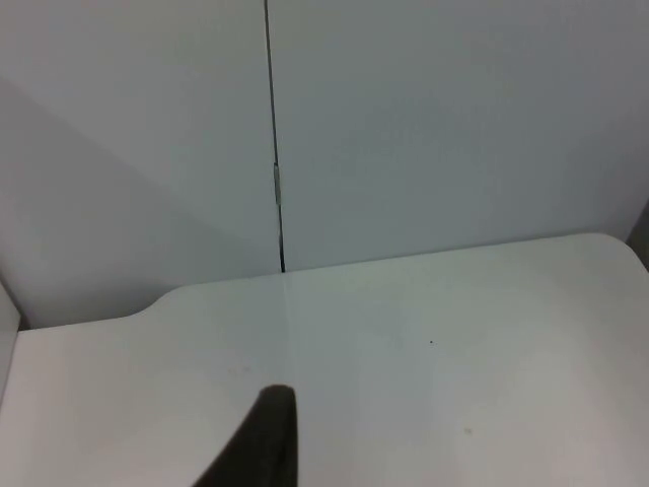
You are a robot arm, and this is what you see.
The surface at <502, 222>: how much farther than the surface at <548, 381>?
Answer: 10.3 centimeters behind.
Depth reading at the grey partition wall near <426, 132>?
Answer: Approximately 56.0 centimeters.
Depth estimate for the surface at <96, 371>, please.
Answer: Looks like 58.5 centimeters.
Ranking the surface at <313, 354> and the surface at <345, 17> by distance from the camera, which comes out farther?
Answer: Looks like the surface at <313, 354>.
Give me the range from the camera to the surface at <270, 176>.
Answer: Somewhere near 56.4 centimeters.
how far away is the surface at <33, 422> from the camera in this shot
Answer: About 54.8 centimeters from the camera.
